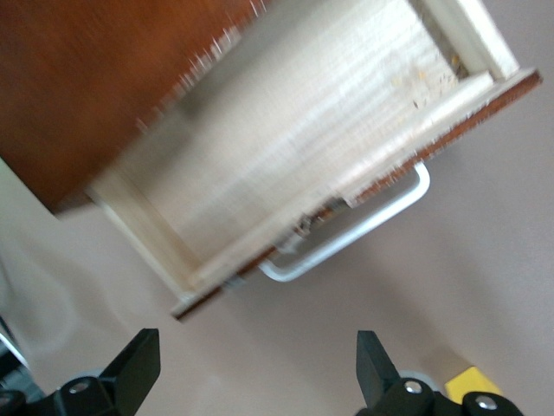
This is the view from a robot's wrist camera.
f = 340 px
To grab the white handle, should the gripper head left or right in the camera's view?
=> Right
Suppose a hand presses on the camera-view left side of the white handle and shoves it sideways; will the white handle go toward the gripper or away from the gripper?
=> Away from the gripper
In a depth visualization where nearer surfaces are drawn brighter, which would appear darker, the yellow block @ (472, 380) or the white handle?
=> The yellow block
